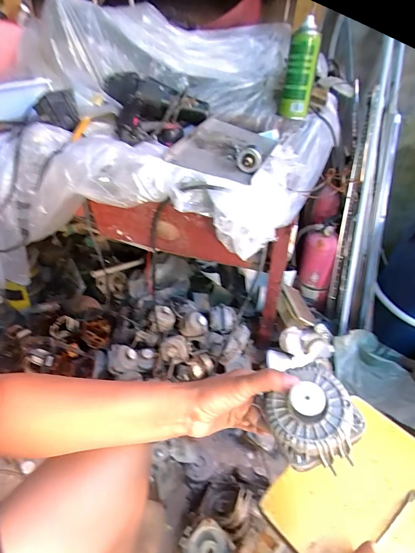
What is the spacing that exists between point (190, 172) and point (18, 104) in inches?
16.77

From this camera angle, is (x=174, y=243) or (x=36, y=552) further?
(x=174, y=243)

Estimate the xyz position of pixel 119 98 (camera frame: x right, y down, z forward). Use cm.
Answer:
(-18.7, -38.0, 70.2)

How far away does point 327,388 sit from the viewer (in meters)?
0.32

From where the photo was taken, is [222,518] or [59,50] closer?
[222,518]

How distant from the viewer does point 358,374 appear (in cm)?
99.8

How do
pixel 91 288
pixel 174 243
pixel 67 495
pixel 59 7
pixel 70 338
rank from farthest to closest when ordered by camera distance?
pixel 91 288 → pixel 70 338 → pixel 59 7 → pixel 174 243 → pixel 67 495

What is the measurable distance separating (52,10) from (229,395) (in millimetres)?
898

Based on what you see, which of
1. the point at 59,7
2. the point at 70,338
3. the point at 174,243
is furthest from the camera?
the point at 70,338

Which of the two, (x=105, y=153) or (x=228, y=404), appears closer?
(x=228, y=404)

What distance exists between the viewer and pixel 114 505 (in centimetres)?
39.6

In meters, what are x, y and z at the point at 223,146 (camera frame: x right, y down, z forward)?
(0.032, -0.265, 0.668)

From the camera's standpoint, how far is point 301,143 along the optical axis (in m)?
0.72

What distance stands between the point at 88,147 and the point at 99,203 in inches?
4.02

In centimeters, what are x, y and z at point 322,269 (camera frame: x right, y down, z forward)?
(40.9, -2.5, 117.2)

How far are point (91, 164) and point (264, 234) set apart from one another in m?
0.33

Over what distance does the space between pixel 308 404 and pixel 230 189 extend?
1.166 feet

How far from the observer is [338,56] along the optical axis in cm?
106.6

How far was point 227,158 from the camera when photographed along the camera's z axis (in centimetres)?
62.8

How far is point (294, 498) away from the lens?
1.317 ft

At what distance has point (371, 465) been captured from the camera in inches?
17.06

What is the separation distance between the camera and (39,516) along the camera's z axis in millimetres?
370

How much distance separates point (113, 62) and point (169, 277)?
77.5 centimetres
